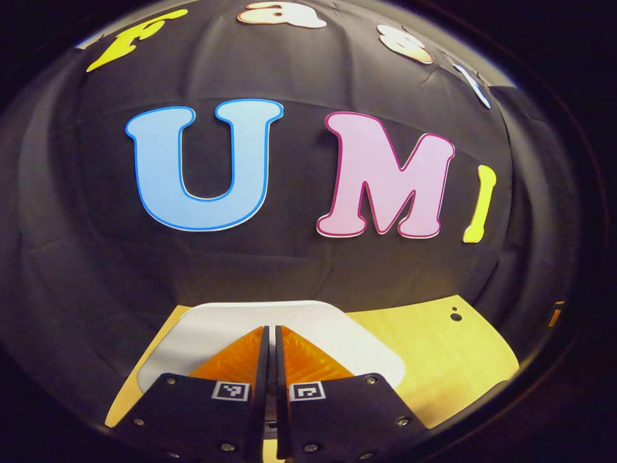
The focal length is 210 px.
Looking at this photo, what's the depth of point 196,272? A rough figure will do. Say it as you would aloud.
forty-five centimetres
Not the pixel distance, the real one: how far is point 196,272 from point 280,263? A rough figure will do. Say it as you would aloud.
twenty-two centimetres
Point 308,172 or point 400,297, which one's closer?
point 308,172
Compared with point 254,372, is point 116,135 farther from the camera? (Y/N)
Y
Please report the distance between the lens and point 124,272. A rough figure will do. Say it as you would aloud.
forty centimetres
